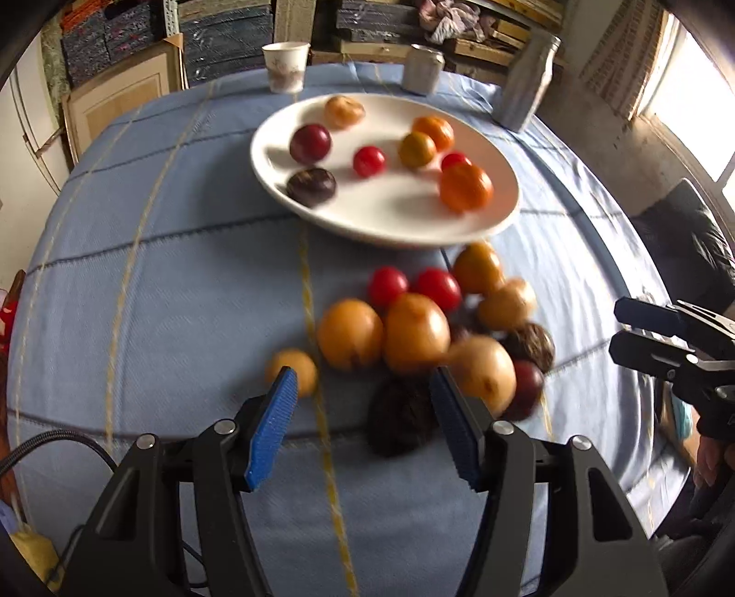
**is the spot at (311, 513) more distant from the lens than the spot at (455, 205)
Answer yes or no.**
no

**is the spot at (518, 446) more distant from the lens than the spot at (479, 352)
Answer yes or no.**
no

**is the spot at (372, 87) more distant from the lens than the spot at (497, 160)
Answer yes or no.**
yes

